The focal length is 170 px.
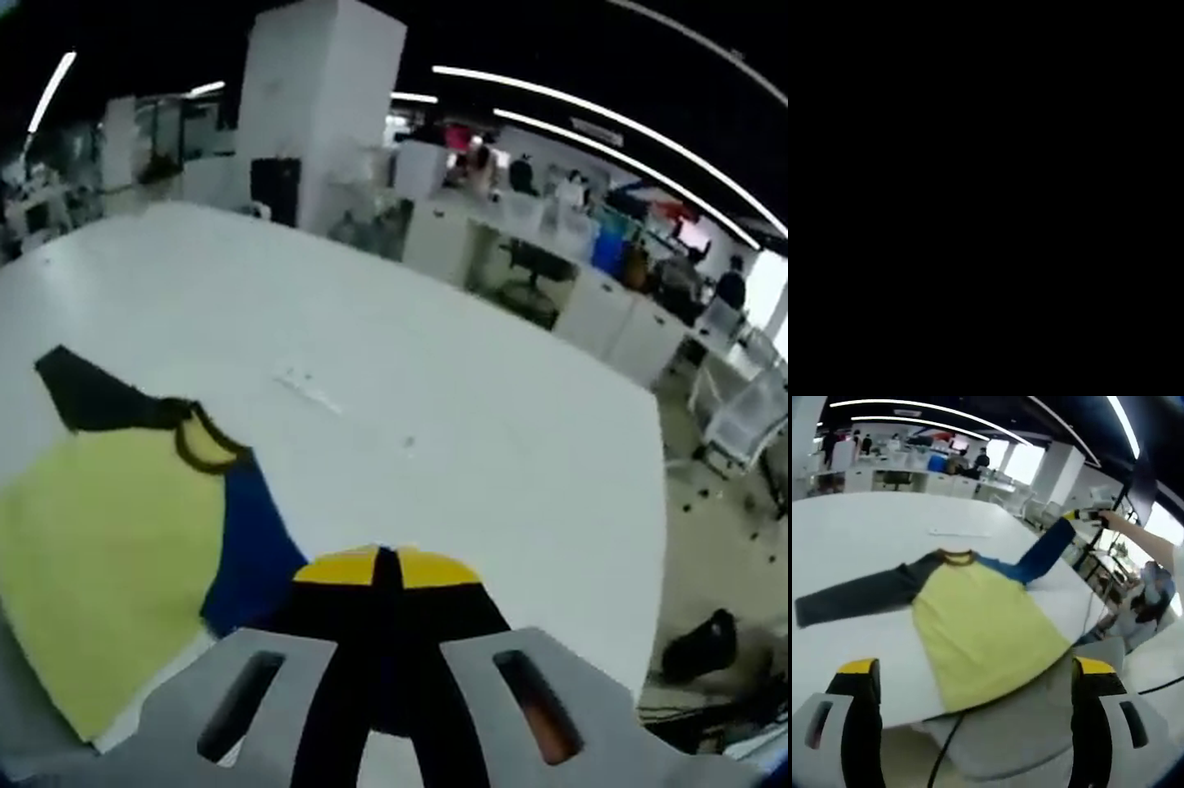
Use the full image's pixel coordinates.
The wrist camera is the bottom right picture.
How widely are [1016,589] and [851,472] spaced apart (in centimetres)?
241.0

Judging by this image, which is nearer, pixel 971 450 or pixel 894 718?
pixel 894 718

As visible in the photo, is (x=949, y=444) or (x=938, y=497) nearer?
(x=938, y=497)

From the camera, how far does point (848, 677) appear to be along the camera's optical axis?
2.59 inches

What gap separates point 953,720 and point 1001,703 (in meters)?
0.10

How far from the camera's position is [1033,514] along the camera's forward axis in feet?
11.83

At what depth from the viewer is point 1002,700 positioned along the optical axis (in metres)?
0.28

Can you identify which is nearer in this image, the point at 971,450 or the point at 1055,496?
the point at 1055,496

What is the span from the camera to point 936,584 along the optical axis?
1.425 feet

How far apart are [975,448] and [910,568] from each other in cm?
753.2

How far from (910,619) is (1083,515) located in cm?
57.3

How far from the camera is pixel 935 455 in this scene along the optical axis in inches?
72.73

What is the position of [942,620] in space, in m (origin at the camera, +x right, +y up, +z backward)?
(-0.098, -0.062, -0.365)

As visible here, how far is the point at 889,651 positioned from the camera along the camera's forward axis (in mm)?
267

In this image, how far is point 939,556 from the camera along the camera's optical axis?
1.648ft

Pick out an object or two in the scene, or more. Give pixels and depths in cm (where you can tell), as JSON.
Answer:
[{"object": "shirt", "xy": [980, 616], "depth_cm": 41.4}, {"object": "white table", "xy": [812, 526]}, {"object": "blue sleeve", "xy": [1041, 555], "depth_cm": 56.2}]

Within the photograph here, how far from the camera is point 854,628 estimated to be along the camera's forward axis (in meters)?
0.26

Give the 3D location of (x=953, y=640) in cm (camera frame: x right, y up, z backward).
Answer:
(-6.8, -10.0, -34.1)
